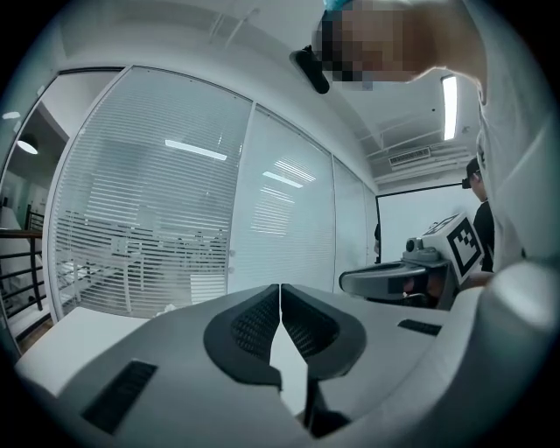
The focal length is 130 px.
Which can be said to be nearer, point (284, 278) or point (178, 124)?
point (178, 124)

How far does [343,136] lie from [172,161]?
2310mm

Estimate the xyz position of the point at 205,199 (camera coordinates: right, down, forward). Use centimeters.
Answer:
(-39.6, -12.5, 63.1)

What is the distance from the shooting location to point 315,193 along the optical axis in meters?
1.20

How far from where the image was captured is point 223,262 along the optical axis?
672mm

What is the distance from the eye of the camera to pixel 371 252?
86.67 inches

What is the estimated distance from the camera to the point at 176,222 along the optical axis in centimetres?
54.0

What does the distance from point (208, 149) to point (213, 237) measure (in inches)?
19.71

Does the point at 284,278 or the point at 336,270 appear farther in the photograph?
the point at 336,270

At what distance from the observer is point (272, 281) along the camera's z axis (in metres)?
0.86

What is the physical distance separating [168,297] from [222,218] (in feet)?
1.65

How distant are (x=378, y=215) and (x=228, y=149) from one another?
4.444 ft

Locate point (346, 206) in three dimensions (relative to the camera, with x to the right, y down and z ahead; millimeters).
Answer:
(832, -205, 1580)

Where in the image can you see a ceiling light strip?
[451,107]

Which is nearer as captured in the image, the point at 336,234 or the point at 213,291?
the point at 213,291

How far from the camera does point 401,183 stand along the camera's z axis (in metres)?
2.49

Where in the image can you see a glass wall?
[175,219]

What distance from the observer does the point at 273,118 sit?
3.121 feet

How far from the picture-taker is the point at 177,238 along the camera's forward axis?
0.54m
